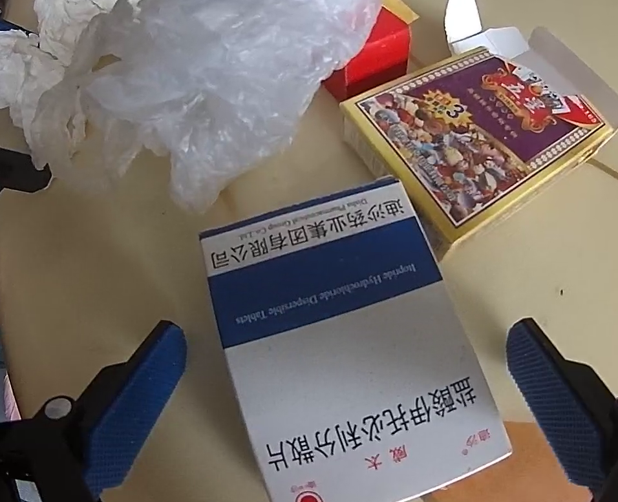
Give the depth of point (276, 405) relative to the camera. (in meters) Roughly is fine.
Around 0.09 m.

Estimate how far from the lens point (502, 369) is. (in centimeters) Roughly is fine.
Around 11 cm.

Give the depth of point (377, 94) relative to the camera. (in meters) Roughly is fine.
Around 0.12 m.

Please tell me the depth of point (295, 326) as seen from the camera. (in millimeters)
Around 96 mm.

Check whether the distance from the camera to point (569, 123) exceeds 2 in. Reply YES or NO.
YES.

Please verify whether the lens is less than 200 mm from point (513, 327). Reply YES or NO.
YES.

